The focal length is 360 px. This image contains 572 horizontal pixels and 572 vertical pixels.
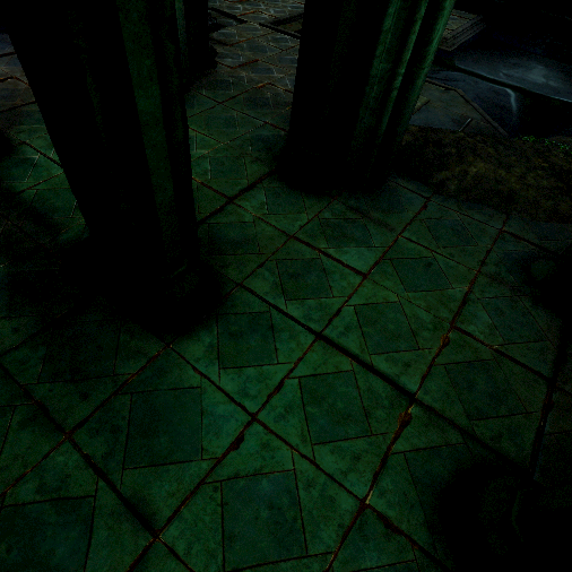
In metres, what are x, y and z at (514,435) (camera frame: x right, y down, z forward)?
(1.55, 1.02, 2.50)

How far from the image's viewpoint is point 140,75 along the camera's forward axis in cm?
161

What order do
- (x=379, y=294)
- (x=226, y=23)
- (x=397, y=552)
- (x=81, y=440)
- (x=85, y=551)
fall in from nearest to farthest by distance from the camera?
(x=85, y=551) → (x=397, y=552) → (x=81, y=440) → (x=379, y=294) → (x=226, y=23)

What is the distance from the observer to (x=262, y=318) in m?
2.89

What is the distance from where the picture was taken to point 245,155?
169 inches

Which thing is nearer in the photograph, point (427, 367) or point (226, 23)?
point (427, 367)

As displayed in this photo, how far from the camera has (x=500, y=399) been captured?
2.66 meters

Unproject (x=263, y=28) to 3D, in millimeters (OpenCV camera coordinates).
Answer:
(-504, -5792, 8155)

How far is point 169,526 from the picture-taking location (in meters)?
1.95

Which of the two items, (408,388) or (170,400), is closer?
(170,400)

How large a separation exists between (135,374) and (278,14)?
9.78 metres

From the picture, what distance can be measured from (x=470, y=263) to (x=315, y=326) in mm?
1789

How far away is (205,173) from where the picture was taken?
3.98 meters

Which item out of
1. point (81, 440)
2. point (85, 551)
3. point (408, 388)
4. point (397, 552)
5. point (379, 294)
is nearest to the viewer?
point (85, 551)

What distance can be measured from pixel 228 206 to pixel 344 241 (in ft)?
4.05

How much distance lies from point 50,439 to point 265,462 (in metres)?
1.30

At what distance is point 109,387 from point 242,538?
1.23 metres

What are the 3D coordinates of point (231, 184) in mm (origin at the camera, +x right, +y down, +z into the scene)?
(-597, -1094, 3900)

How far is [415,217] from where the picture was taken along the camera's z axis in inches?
156

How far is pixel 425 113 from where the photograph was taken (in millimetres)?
6091

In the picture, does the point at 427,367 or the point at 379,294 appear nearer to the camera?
the point at 427,367

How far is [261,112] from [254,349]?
380cm

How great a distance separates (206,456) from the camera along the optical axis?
220 centimetres
